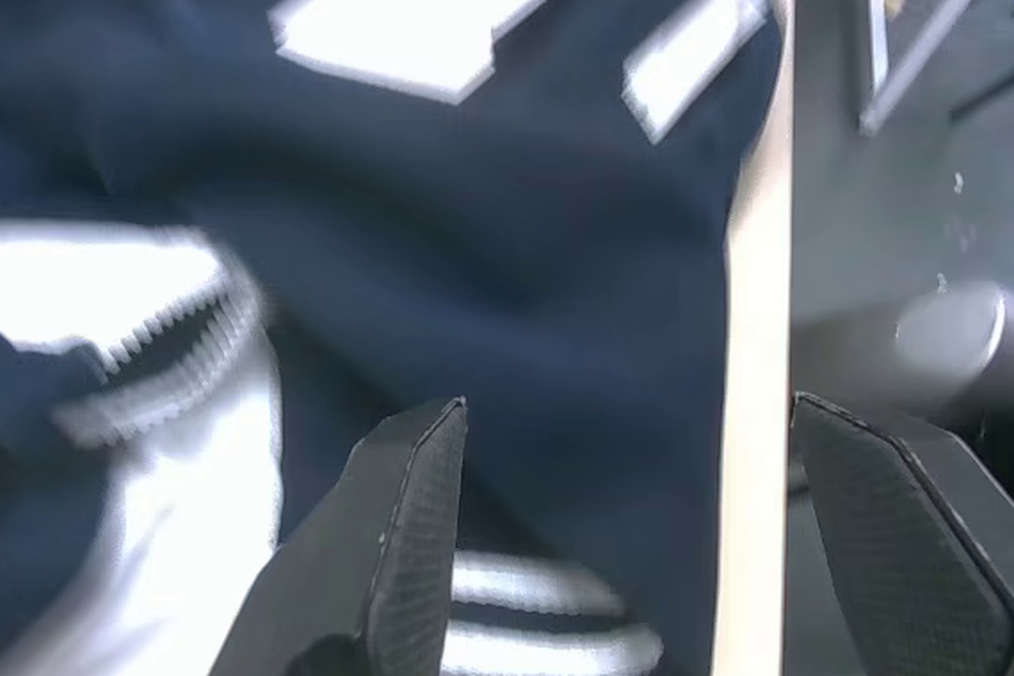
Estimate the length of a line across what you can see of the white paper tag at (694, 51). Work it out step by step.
Actual size ~ 2.7 cm
Edge pixels: (664, 25), (717, 71)
Size in pixels = sqrt((717 - 664)**2 + (71 - 25)**2) = 70 px
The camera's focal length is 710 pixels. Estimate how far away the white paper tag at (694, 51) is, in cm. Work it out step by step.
Depth = focal length * actual size / size in pixels = 710 * 2.7 / 70 = 27.4 cm
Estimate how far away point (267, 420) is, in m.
0.180
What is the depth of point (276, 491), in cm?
17.5
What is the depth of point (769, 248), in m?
0.287
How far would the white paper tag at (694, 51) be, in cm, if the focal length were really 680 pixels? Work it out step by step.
Depth = focal length * actual size / size in pixels = 680 * 2.7 / 70 = 26.2 cm
